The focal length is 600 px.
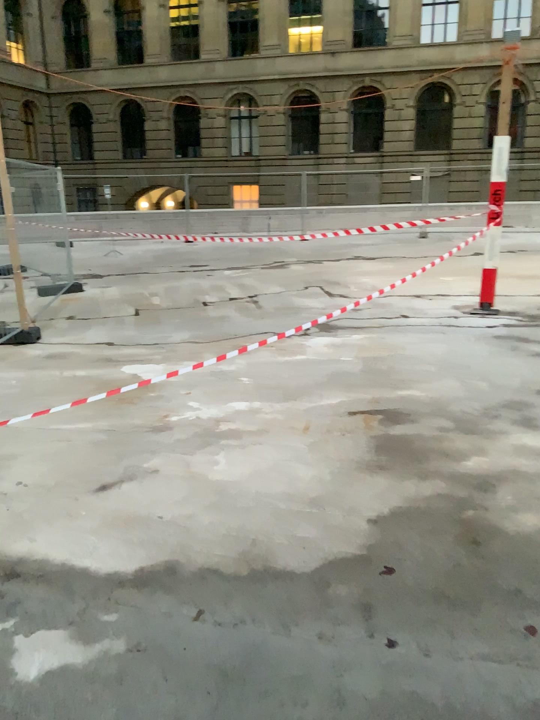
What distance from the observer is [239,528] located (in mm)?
2816

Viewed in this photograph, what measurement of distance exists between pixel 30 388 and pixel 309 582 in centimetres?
325

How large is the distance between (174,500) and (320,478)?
0.80 metres

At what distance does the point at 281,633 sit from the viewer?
212cm

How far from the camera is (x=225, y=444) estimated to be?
149 inches

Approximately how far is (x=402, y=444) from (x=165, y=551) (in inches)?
64.9

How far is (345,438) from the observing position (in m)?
3.78

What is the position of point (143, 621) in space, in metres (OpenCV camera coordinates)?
(-0.46, 1.00, 2.21)

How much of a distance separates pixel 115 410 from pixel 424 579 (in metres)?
2.73

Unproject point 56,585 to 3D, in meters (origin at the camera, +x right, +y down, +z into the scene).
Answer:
(-0.88, 0.96, 2.46)

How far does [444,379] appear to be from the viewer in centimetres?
480

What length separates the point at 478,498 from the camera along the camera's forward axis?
9.77ft

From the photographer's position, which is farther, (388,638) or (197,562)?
(197,562)

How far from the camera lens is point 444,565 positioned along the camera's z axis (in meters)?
2.46

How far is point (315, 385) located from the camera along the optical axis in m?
4.84

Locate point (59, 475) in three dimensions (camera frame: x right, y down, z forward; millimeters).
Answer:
(-1202, 706, 3420)

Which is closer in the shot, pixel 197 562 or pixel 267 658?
pixel 267 658

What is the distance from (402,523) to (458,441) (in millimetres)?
1043

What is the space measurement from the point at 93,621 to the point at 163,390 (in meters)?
2.71

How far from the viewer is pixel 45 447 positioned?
3811mm
